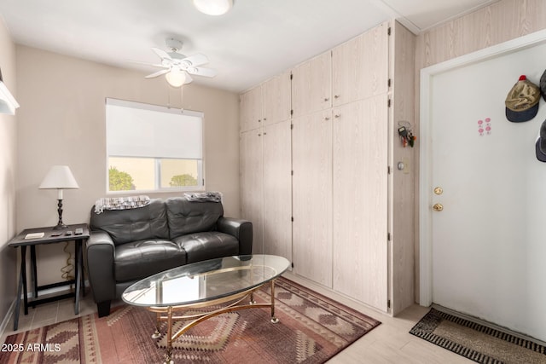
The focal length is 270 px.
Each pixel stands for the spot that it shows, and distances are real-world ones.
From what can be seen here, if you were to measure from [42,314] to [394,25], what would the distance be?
406 cm

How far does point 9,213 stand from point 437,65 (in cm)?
416

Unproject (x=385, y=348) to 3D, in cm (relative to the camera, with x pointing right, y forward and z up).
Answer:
(82, 195, -121)

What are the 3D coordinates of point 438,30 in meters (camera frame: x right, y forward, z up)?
(1.50, 2.42, 1.37)

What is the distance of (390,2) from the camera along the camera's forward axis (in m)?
2.10

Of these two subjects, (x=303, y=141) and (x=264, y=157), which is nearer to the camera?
(x=303, y=141)

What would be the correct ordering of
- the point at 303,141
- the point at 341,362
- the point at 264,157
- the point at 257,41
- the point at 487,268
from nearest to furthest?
the point at 341,362 < the point at 487,268 < the point at 257,41 < the point at 303,141 < the point at 264,157

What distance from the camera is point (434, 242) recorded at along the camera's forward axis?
254 centimetres

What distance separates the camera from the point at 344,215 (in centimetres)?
275

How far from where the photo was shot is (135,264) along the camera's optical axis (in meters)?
2.47

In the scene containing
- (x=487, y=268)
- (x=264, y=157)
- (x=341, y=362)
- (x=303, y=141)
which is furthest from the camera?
(x=264, y=157)

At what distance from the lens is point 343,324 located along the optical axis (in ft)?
7.38

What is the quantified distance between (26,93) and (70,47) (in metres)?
0.66

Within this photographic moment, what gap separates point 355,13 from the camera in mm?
2250

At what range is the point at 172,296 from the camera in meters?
1.81

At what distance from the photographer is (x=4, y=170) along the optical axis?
2.33 meters

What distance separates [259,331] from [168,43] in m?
2.75

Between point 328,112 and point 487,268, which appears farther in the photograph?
point 328,112

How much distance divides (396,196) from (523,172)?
2.97 ft

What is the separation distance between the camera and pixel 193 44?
2732 millimetres

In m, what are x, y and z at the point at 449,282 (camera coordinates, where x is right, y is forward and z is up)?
(1.61, 2.45, -0.92)

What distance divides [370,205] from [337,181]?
444mm

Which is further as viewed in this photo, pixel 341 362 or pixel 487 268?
pixel 487 268
